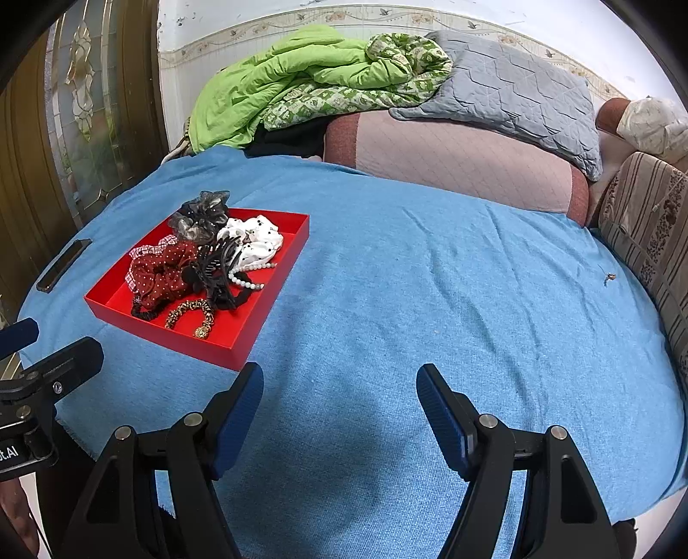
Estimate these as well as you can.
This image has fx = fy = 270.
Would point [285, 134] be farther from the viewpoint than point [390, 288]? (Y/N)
Y
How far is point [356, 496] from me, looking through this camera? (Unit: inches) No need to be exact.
6
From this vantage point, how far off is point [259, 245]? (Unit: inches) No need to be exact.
12
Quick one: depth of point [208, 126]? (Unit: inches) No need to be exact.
25
